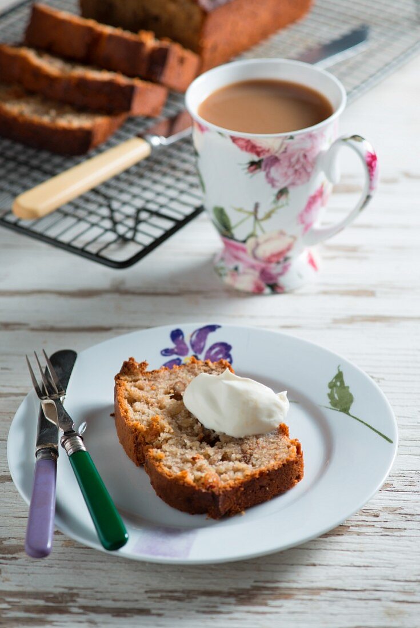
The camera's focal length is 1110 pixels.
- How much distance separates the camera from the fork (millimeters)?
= 543
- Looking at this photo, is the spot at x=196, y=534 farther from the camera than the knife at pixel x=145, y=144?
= nope
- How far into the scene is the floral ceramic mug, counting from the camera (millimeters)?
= 659
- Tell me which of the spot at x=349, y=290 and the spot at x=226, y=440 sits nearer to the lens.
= spot at x=226, y=440
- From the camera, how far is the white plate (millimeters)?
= 525
